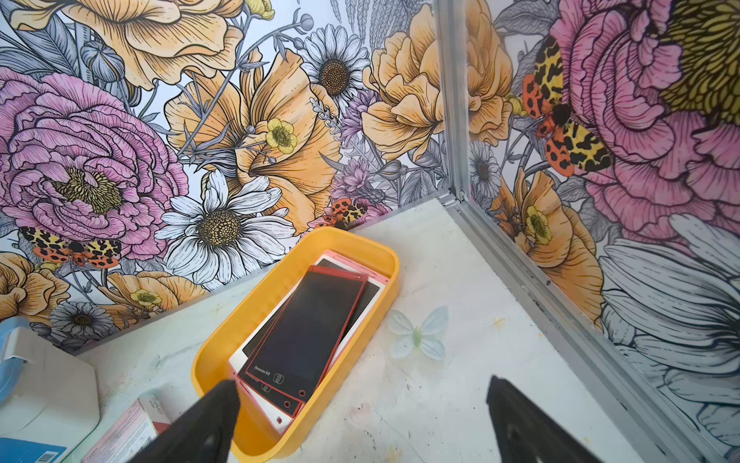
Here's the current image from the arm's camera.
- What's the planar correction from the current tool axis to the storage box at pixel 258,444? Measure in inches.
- Left 5.6 in; down 11.6 in.
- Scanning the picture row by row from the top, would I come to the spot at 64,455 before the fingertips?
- No.
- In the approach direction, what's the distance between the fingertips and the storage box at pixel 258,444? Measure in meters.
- 0.135 m.
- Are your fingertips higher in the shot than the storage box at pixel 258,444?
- Yes.
